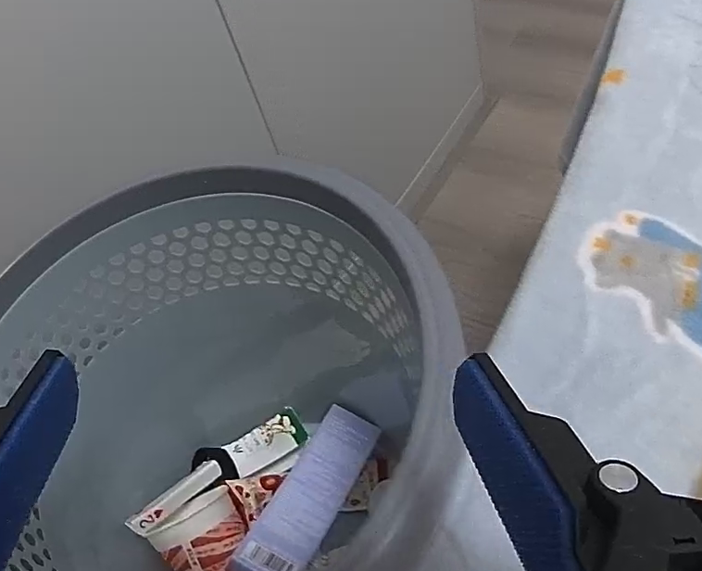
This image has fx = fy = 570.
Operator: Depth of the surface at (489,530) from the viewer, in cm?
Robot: Approximately 17 centimeters
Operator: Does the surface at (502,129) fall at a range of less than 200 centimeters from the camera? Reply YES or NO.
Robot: YES
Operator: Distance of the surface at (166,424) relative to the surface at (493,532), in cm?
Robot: Approximately 30 centimeters
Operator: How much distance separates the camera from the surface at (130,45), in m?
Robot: Approximately 0.38 meters
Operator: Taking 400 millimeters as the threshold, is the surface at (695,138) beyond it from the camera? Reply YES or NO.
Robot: NO
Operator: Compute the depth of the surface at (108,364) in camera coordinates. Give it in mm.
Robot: Approximately 352 millimeters
